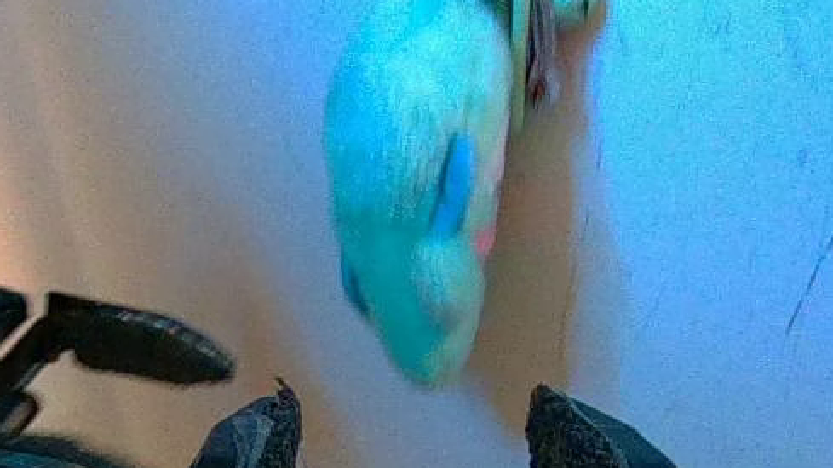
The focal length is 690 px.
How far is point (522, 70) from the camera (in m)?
0.170
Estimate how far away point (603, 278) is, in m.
0.178
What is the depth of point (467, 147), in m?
0.160
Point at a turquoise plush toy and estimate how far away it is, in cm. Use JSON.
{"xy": [436, 77], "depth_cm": 15.5}
